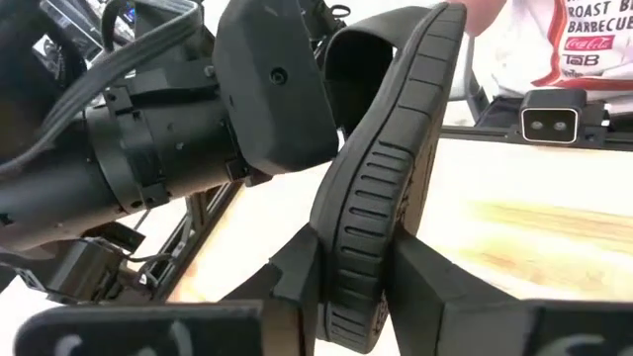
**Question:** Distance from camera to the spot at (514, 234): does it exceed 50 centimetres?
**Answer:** no

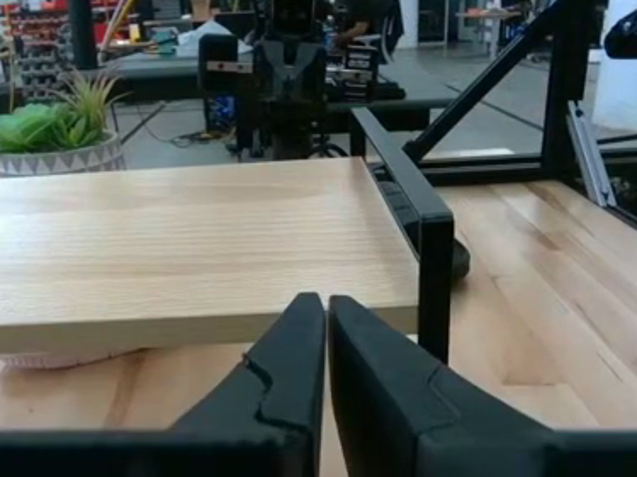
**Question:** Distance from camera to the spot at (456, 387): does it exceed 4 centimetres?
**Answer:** yes

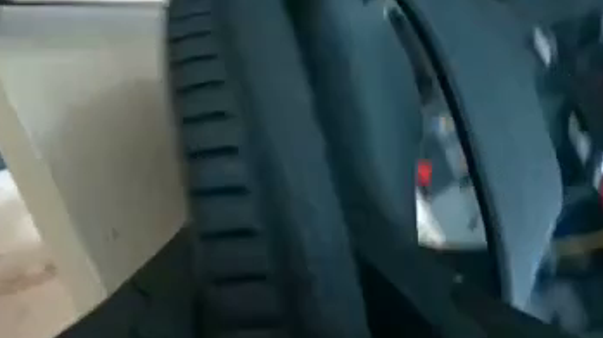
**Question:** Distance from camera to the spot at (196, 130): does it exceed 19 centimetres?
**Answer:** no

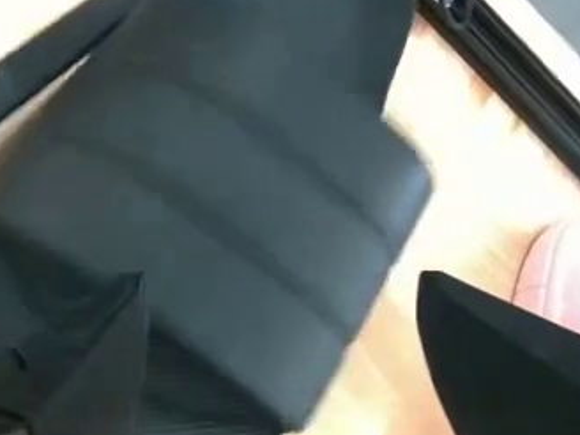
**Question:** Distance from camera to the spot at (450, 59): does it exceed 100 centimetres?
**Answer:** no

